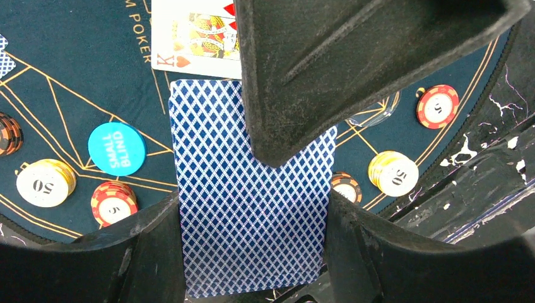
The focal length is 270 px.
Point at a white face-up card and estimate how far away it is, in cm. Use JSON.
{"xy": [195, 44], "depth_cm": 22.6}
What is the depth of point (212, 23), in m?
0.22
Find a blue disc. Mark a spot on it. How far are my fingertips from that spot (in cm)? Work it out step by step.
Where the fingertips would meet: at (258, 186), depth: about 14.9 cm
Blue disc: at (116, 144), depth: about 24.1 cm
Forward = object depth - fingertip depth = 24.1 - 14.9 = 9.2 cm
Right of the fingertips: about -12.8 cm
Down from the fingertips: about -2.6 cm
Distance = sqrt(forward^2 + right^2 + down^2) = sqrt(9.2^2 + (-12.8)^2 + (-2.6)^2) = 16.0 cm
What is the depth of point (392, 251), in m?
0.06
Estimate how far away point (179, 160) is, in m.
0.10
